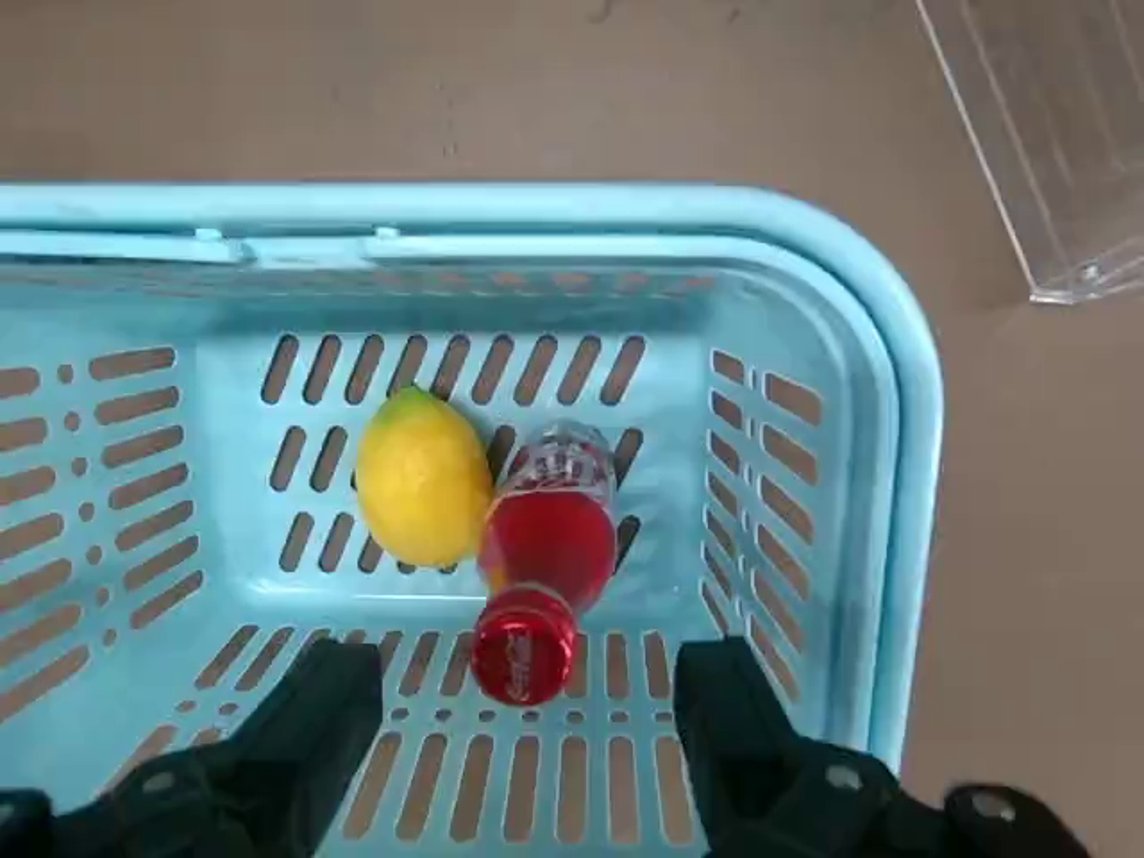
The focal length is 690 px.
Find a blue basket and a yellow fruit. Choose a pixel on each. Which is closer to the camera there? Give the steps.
Blue basket: at (894, 447), depth: about 17.3 cm
Yellow fruit: at (424, 478), depth: about 30.7 cm
Comparison: 17.3 < 30.7
Closer: blue basket
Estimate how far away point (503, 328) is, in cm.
34.5
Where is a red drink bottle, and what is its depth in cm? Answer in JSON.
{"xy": [535, 547], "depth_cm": 22.4}
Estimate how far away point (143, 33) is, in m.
0.321
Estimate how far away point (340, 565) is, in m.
0.377
